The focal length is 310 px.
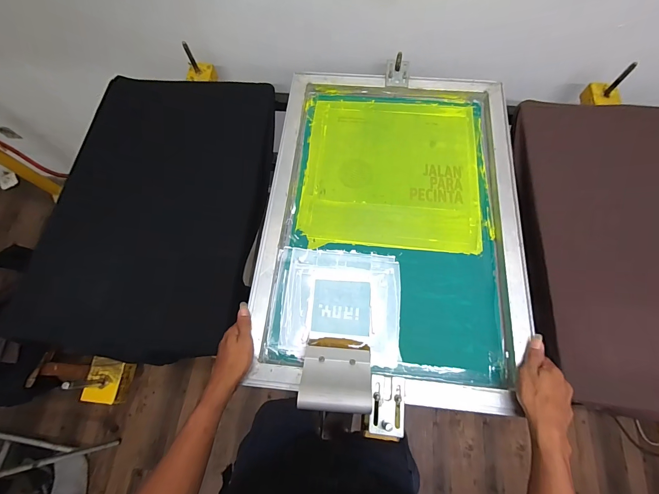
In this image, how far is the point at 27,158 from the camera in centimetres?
122.9

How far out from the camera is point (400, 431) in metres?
0.45

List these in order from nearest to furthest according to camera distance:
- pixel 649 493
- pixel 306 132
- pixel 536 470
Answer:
pixel 536 470 → pixel 306 132 → pixel 649 493

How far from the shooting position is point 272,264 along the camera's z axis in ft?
1.79

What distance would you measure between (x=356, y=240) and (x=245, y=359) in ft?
0.93

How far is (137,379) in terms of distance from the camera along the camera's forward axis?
49.91 inches

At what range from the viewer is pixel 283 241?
587mm

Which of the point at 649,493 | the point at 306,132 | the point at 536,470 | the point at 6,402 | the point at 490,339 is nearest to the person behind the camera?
the point at 536,470

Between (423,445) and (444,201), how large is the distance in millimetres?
1036

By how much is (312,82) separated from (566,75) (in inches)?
28.21

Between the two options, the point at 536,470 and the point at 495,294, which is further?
the point at 495,294

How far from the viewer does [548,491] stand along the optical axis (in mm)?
353

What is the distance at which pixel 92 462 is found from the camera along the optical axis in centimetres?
115.8

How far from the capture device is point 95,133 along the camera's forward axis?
2.411 feet

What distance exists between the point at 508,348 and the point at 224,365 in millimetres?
444

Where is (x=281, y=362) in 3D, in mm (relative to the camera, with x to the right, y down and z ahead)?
(-77, 190, 503)

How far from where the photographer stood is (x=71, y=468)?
1.13 meters

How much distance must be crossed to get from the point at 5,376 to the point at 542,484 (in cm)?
119.5

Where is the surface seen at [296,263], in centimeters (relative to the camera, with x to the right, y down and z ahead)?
(-6.0, 3.0, 57.2)

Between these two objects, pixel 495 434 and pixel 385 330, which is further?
pixel 495 434

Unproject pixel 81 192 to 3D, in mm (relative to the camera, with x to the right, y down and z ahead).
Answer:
(-586, -129, 728)

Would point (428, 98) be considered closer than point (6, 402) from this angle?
Yes

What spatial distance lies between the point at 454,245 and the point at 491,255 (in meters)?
0.07
